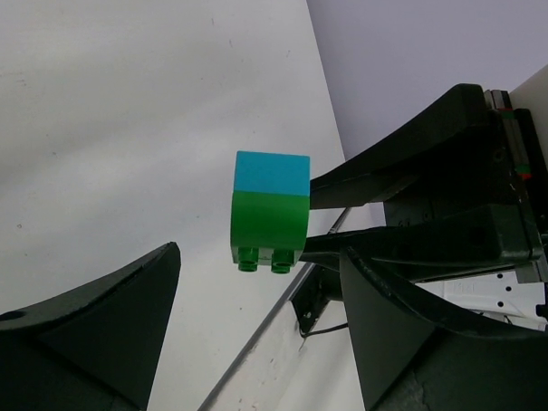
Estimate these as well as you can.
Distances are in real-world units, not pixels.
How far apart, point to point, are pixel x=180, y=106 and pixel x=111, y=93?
8.4 centimeters
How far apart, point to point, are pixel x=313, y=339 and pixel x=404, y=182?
53.3 centimeters
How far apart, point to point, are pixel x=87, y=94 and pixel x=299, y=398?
56.4 centimeters
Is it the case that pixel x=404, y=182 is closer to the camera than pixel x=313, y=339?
yep
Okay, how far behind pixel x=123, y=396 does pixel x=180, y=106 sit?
30.8 centimeters
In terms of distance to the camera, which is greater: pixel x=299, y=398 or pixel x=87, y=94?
pixel x=299, y=398
